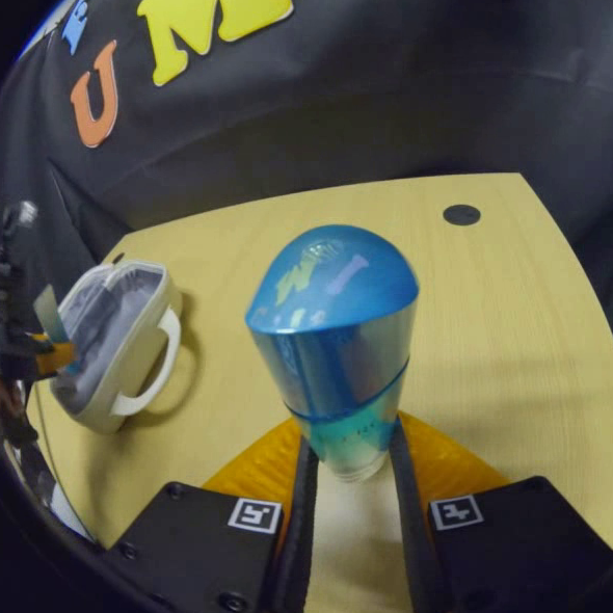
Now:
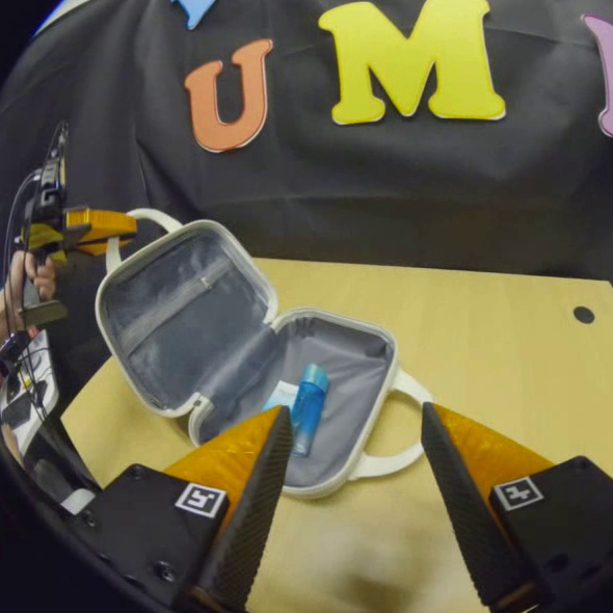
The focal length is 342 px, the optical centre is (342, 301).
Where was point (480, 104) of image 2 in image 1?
[265, 11]
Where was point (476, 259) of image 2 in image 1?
[312, 178]
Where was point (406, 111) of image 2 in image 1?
[203, 50]
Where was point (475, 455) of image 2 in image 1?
on the gripper
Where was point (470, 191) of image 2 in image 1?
[276, 108]
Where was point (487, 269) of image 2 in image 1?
[329, 187]
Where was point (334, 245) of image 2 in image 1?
[179, 198]
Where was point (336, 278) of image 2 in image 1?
[177, 231]
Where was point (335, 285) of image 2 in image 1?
[174, 237]
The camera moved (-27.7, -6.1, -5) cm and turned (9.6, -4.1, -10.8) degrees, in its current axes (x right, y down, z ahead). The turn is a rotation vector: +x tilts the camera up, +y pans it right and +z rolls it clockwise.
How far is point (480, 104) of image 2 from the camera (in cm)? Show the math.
Match in image 1: (265, 11)
Lens distortion: too large to triangulate
Depth ≈ 52.3 cm
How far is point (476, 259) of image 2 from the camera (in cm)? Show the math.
Match in image 1: (312, 178)
Lens distortion: too large to triangulate
Depth ≈ 73.9 cm
